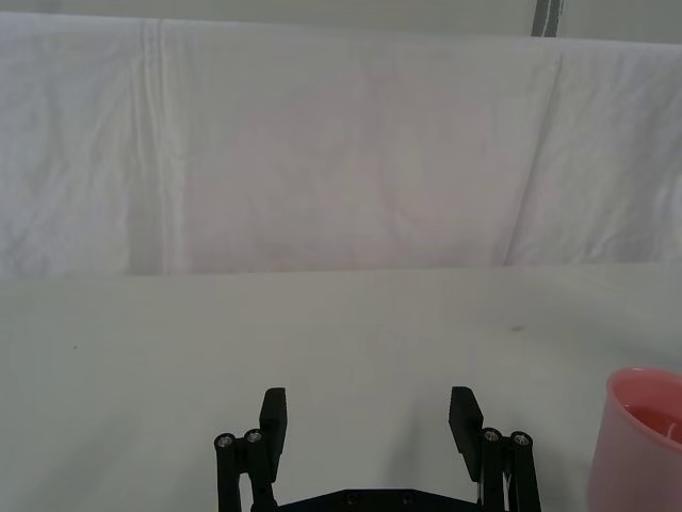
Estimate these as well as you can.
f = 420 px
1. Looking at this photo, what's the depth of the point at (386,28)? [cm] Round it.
56 centimetres
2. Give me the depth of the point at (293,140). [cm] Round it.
54 centimetres
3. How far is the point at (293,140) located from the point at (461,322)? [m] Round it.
0.31 metres
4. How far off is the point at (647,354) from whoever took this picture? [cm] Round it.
44 centimetres
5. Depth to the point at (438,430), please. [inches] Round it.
13 inches
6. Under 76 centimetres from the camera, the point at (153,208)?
Yes
